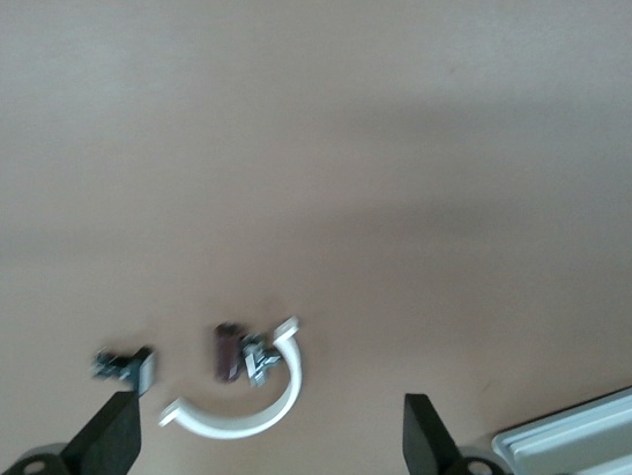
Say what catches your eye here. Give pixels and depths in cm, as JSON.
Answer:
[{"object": "white curved clip", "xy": [275, 414], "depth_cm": 52.3}]

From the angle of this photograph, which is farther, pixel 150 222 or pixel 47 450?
pixel 47 450

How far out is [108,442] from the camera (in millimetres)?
123

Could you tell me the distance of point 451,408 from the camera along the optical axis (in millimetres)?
573

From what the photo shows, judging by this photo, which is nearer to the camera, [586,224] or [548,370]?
[586,224]

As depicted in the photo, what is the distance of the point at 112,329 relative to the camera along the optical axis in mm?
486

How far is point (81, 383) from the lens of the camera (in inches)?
19.80

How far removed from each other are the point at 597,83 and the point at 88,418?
2.200ft

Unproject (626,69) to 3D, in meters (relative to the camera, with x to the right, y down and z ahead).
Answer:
(0.308, -0.166, 0.457)

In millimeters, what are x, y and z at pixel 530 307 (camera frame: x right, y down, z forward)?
(255, 84, 537)

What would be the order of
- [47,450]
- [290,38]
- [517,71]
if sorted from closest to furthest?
[290,38]
[517,71]
[47,450]

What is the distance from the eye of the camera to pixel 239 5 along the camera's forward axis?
39.9 cm

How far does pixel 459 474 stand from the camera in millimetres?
103

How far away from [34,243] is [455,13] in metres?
0.470

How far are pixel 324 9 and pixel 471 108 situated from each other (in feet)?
0.564

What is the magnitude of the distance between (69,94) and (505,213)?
0.454 m

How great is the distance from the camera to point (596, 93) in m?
0.461

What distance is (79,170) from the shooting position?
0.428m
